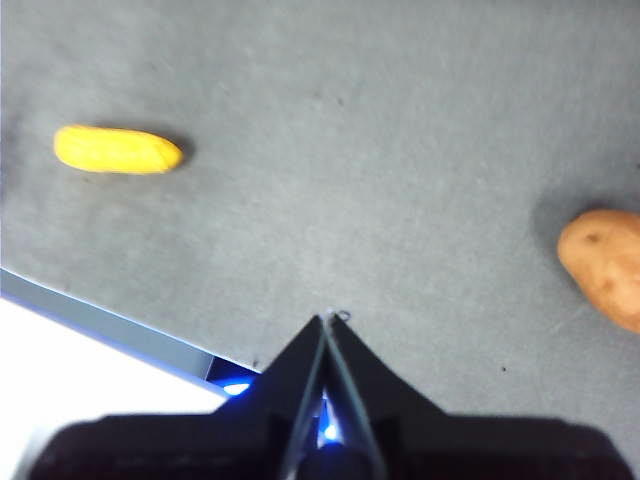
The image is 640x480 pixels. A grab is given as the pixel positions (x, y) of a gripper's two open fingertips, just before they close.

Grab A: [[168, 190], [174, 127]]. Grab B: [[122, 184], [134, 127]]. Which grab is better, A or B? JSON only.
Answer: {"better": "B", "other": "off_balance"}

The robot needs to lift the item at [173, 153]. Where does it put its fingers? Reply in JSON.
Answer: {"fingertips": [[120, 185], [132, 126]]}

